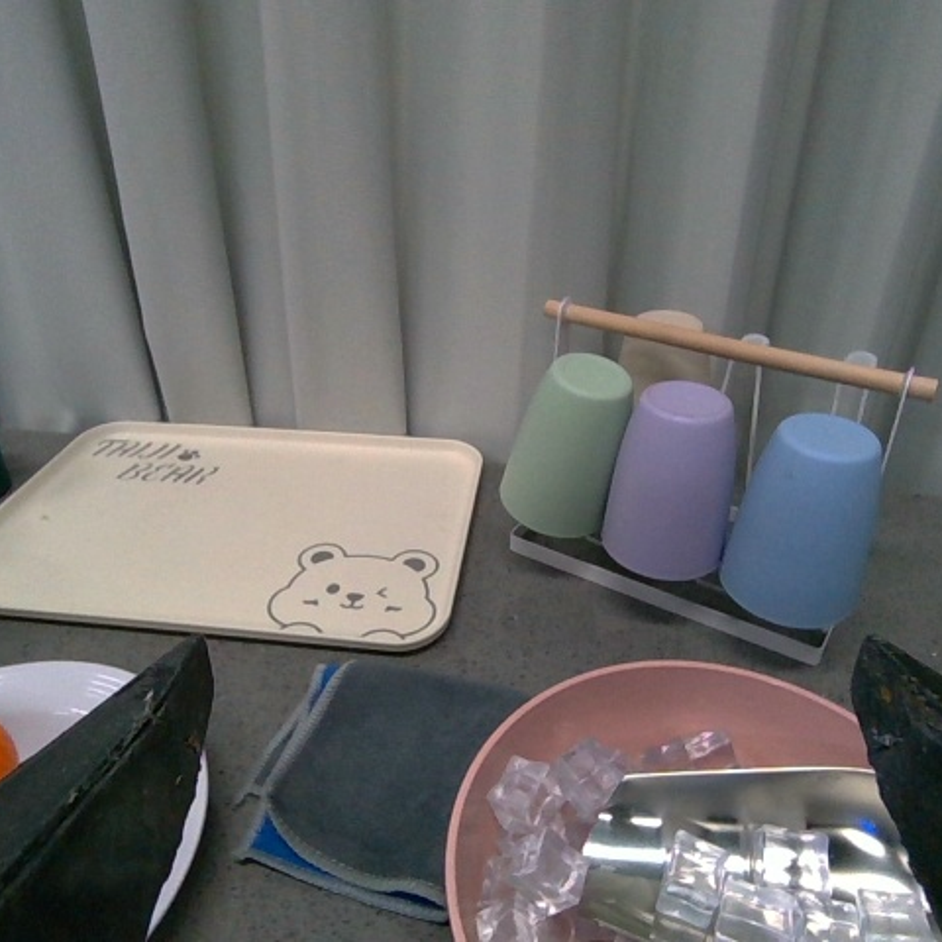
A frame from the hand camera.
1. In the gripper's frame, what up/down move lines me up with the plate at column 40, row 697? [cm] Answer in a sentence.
The up/down move of the end effector in its own frame that lines it up with the plate at column 40, row 697 is 25.1 cm down.
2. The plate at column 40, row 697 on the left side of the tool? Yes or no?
Yes.
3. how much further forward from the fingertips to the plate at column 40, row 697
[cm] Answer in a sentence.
The gripper's remaining advance to be level with the plate at column 40, row 697 is 23.6 cm.
